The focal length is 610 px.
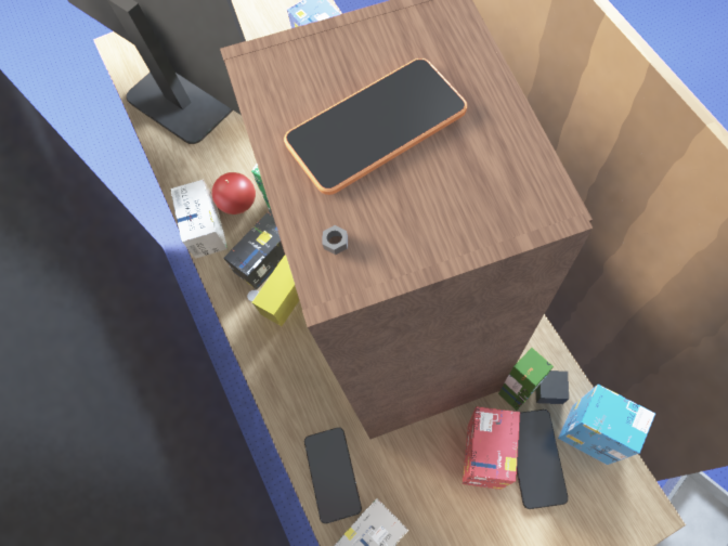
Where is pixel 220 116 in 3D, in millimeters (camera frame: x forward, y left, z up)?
(1336, 306, 335)

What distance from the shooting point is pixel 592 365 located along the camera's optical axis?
174.3cm

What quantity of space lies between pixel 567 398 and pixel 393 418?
0.978 feet

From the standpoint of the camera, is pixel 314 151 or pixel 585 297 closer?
pixel 314 151

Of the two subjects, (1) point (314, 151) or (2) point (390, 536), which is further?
(2) point (390, 536)

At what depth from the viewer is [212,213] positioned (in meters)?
1.181

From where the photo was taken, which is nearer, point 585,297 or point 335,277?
point 335,277

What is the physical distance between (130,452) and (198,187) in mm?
487

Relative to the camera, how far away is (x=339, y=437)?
1.051 metres

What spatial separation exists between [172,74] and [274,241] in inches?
16.86

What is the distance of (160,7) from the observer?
1060 mm

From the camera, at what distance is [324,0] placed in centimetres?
118.1

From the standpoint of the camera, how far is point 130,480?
3.242 feet

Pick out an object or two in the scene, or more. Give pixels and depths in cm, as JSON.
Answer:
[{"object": "phone", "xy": [374, 126], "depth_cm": 53.7}, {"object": "box", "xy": [491, 449], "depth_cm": 86.1}, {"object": "block", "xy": [554, 388], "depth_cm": 101.0}]

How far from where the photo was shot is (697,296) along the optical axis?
3.639ft

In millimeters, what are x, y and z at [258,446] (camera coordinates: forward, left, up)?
(1983, 335, -556)

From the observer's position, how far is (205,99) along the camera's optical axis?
135.8 cm

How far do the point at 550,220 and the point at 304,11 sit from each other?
859 mm
